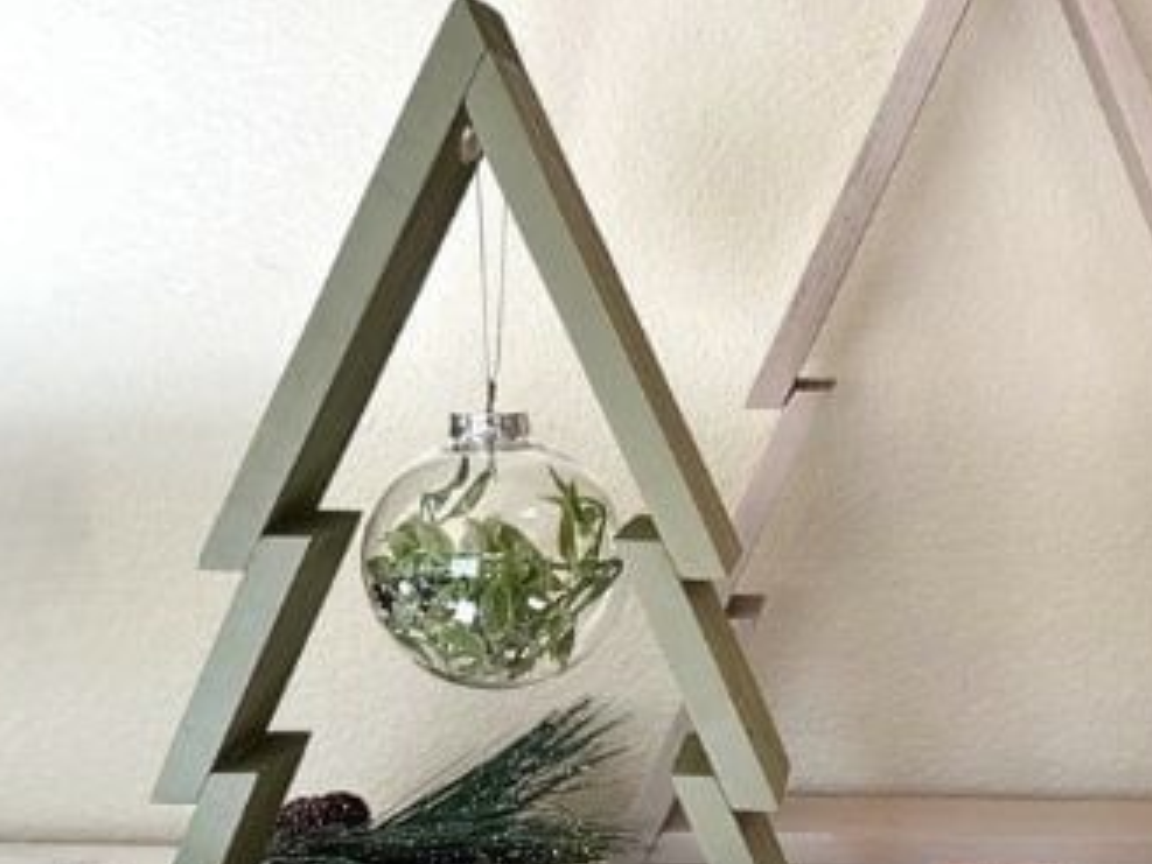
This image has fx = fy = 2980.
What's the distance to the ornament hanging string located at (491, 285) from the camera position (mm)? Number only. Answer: 1082
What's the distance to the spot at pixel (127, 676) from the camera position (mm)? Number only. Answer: 1105
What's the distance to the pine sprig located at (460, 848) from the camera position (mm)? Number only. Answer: 945
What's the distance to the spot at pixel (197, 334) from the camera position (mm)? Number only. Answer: 1091
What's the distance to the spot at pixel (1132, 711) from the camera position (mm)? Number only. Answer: 1097
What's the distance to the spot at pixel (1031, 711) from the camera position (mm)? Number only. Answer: 1098
